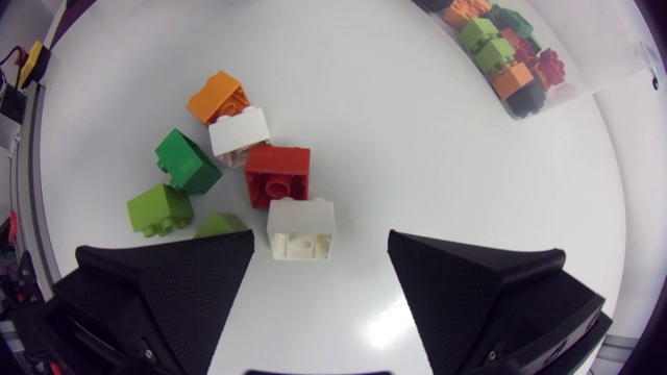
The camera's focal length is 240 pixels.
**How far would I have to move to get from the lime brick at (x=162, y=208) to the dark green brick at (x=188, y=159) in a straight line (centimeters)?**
about 3.1 centimetres

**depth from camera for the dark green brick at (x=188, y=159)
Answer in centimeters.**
about 11.3 centimetres

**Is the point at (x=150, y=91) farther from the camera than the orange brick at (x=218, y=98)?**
yes

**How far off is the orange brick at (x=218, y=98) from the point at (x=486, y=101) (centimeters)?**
about 21.4 centimetres

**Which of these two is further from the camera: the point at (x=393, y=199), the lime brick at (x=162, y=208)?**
the point at (x=393, y=199)

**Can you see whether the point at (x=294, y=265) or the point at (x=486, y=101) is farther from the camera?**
the point at (x=486, y=101)

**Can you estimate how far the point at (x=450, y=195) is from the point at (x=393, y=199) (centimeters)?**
about 4.5 centimetres

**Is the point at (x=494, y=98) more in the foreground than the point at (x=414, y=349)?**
no

